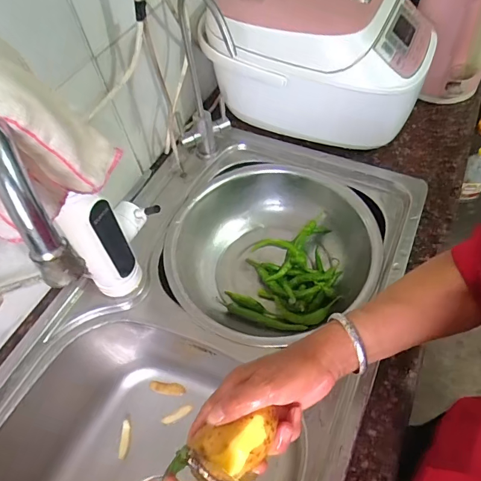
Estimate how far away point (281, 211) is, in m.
0.596
